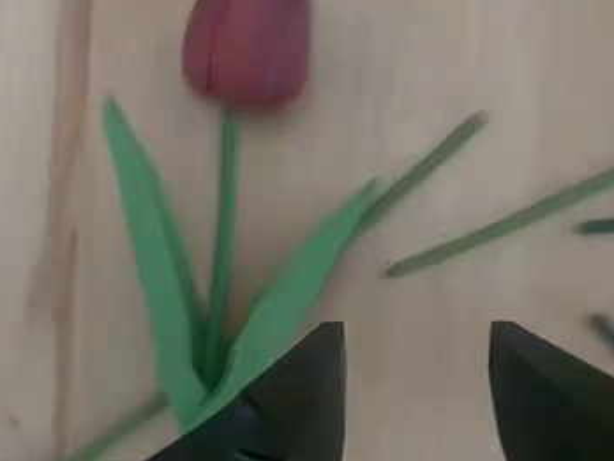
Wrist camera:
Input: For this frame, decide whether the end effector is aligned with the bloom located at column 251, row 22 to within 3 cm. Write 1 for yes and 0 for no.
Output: 0
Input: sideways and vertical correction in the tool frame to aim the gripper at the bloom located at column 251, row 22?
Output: Move the gripper 4.1 cm left and 5.9 cm up.
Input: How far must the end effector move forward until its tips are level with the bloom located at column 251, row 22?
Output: Around 6.9 cm forward.
